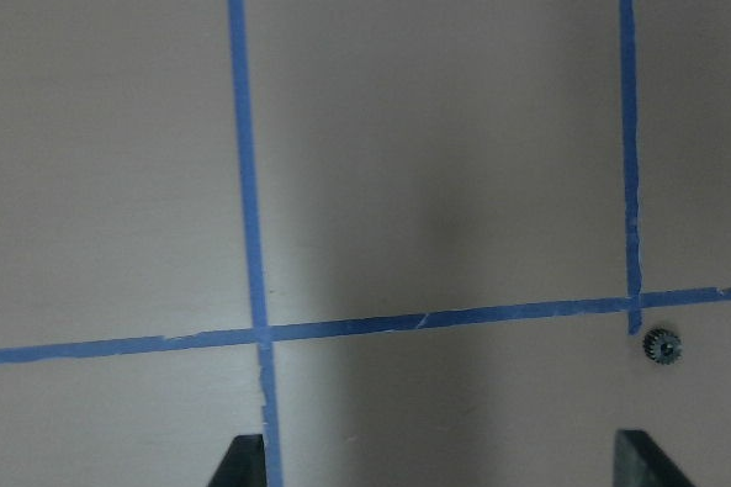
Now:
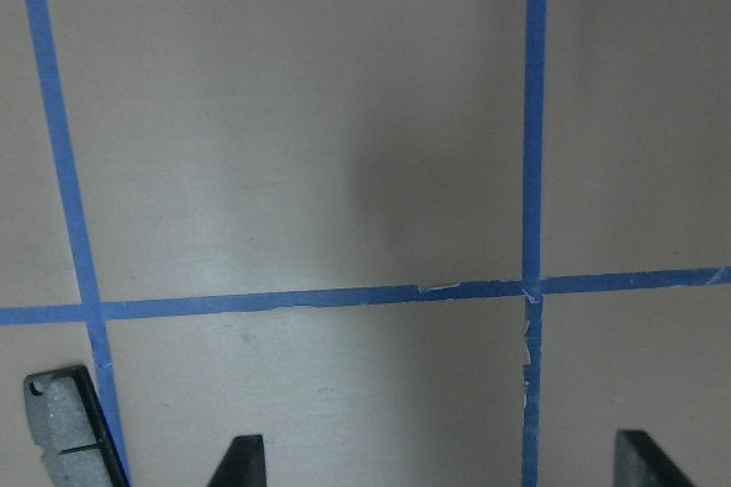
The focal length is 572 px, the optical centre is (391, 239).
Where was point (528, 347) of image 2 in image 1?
[263, 389]
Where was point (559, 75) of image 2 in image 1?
[264, 156]
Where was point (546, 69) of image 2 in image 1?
[253, 152]
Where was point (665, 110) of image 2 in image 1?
[355, 182]
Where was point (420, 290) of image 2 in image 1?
[165, 340]
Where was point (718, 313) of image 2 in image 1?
[430, 355]
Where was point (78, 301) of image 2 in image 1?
out of view
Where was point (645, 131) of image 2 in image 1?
[342, 199]
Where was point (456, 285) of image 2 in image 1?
[195, 334]
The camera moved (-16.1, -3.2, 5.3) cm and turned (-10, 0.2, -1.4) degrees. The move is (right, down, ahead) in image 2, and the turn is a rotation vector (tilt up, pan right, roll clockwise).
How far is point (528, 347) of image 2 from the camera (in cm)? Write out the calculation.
In image 1: (263, 389)
Lens distortion: small
Without the rotation = (263, 389) rotated by (10, -0.2, 1.4) degrees = (262, 283)
Disparity in x = 262 - 528 = -266 px
Pixels from centre = 262 - 391 = -129 px
Depth = (focal length * move right - pixels from centre * move ahead) / disparity = (572 * (-16.1) - (-129) * 5.3) / (-266) = (-9209.2 - (-683.7)) / (-266) = -8525.5 / (-266) = 32.1 cm
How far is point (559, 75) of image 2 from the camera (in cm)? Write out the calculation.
In image 1: (264, 156)
Lens distortion: small
Without the rotation = (264, 156) rotated by (10, -0.2, 1.4) degrees = (260, 47)
Disparity in x = 260 - 559 = -299 px
Pixels from centre = 260 - 391 = -131 px
Depth = (focal length * move right - pixels from centre * move ahead) / disparity = (572 * (-16.1) - (-131) * 5.3) / (-299) = (-9209.2 - (-694.3)) / (-299) = -8514.9 / (-299) = 28.5 cm
